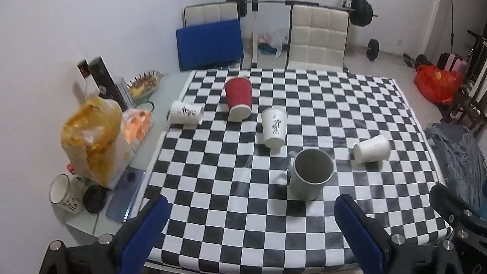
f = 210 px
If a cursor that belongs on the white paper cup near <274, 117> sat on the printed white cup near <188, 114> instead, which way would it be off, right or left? left
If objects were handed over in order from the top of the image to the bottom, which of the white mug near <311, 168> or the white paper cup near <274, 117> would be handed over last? the white mug
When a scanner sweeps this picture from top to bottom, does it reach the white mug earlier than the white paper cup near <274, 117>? no
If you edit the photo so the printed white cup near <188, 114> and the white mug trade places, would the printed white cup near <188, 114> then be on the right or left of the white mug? right
